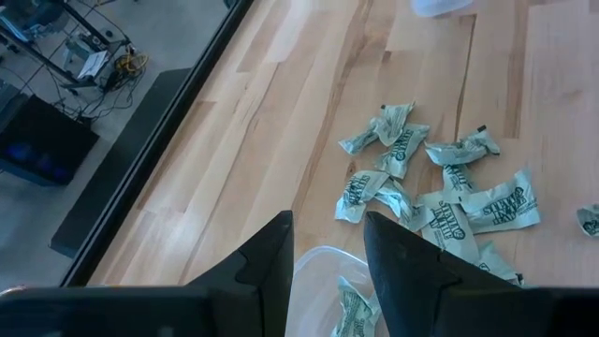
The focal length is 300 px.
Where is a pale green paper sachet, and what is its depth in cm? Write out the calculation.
Pixel: (502, 209)
Edge pixels: (495, 187), (513, 229)
Size in pixels = √((513 − 495)² + (229 − 187)²) = 46 px
Physical size ≈ 3.1 cm
Depth = focal length × physical size ÷ size in pixels = 300 × 3.1 ÷ 46 = 20.2 cm
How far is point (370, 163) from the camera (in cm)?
27.7
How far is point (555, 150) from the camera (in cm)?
21.9
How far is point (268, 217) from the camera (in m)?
0.294
